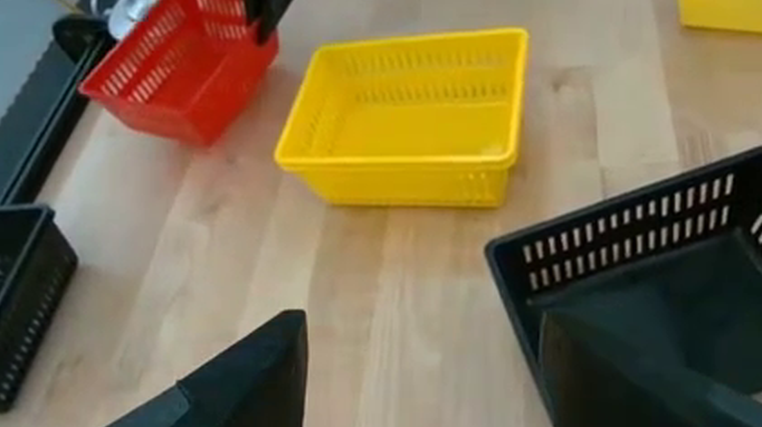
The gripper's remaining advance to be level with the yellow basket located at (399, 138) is 0.344 m.
